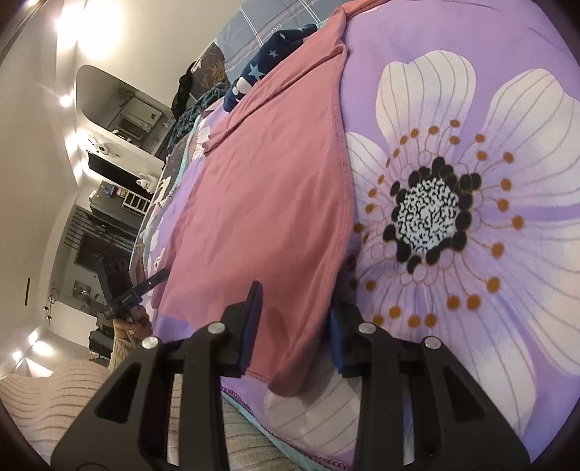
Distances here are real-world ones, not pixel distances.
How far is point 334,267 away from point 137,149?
3.51 m

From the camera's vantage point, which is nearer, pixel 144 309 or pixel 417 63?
pixel 417 63

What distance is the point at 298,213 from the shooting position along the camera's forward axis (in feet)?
0.59

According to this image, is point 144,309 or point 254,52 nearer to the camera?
point 144,309

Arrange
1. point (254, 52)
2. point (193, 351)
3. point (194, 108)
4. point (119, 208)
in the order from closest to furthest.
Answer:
point (193, 351)
point (254, 52)
point (194, 108)
point (119, 208)

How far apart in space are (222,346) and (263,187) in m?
0.19

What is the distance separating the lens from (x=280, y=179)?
0.22 meters

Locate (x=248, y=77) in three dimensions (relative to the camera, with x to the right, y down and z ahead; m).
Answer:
(-0.125, -0.454, 0.540)

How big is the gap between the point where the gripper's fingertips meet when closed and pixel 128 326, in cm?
35.9

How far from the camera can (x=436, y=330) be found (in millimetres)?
75

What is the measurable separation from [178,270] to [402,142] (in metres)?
0.34

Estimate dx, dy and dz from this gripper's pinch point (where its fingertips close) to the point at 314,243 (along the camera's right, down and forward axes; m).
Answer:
(0.016, -0.028, 0.027)

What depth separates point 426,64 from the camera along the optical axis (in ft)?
0.40

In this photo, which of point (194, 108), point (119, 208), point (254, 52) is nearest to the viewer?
point (254, 52)

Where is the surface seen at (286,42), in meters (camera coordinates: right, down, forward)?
(-0.008, -0.453, 0.394)

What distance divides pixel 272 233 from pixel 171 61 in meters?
1.95

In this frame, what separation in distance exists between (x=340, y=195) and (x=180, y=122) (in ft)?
4.92

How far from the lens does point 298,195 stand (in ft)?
0.62

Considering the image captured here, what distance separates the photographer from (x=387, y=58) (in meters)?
0.16

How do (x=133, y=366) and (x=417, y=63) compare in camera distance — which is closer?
(x=133, y=366)

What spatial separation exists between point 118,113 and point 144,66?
262.4 centimetres

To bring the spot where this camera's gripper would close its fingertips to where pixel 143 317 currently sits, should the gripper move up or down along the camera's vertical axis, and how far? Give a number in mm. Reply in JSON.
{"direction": "down", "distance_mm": 124}

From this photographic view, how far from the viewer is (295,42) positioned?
1.327 feet

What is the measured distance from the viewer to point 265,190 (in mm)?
235

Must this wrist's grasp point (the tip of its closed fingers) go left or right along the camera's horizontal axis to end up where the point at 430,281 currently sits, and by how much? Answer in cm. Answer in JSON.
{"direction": "right", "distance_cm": 6.3}

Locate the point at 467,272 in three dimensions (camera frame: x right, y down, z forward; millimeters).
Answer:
(78, 18, 74)

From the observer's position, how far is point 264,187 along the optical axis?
0.784 feet
